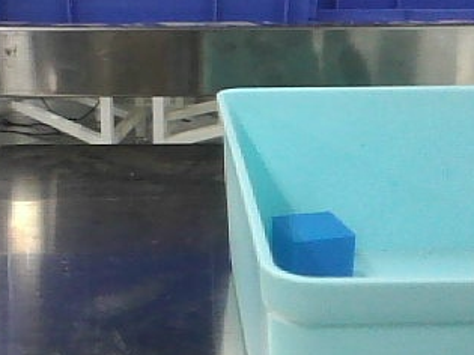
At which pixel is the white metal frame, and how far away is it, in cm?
(103, 119), 288.5 cm
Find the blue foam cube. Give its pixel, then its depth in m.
(321, 242), 0.382 m
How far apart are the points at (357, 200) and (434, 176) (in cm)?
4.6
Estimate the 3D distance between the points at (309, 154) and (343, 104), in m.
0.033
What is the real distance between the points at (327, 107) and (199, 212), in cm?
29.1
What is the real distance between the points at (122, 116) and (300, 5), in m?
2.653
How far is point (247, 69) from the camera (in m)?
0.641
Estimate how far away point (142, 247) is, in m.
0.704
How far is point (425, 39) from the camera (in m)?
0.630
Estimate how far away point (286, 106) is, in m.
0.417
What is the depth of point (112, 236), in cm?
69.8
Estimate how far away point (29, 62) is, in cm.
63.5
